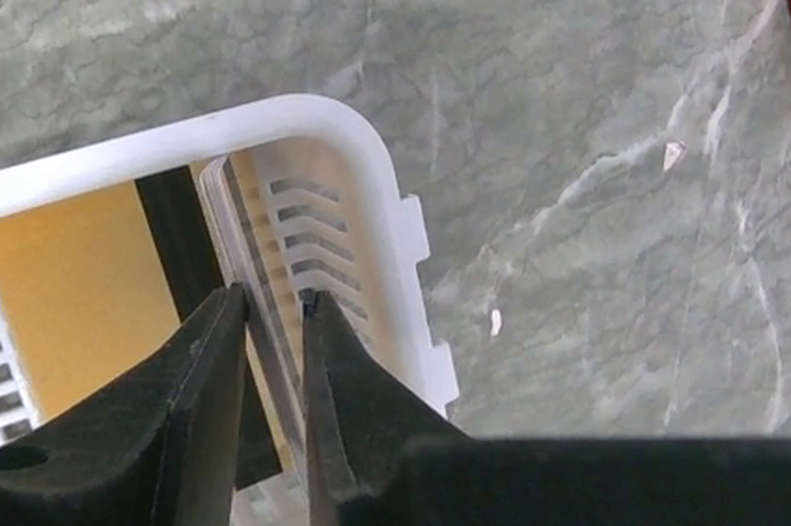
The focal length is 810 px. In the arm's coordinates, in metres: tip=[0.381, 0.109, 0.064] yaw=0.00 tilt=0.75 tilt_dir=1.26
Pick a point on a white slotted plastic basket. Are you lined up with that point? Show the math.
White slotted plastic basket: pixel (342, 243)
Where the gripper would land, going straight down: (225, 253)
Offset right in the image ≈ 0.028 m
Offset up in the image ≈ 0.002 m
Image right, in the arm's axes = (cos(yaw), sin(yaw)) = (cos(0.00), sin(0.00)) = (1.000, 0.000)
Image up, in the arm's axes = (-sin(yaw), cos(yaw)) = (0.000, 1.000)
Move = offset right × image right + offset up × image up = 0.028 × (1.000, 0.000) + 0.002 × (0.000, 1.000) = (0.028, 0.002) m
Goal = tip + move = (0.381, 0.109) + (0.028, 0.002) = (0.409, 0.111) m
Length of the move = √(0.028² + 0.002²) = 0.028 m
Lined up (within 0.02 m)? 0.028 ≥ 0.02, so no
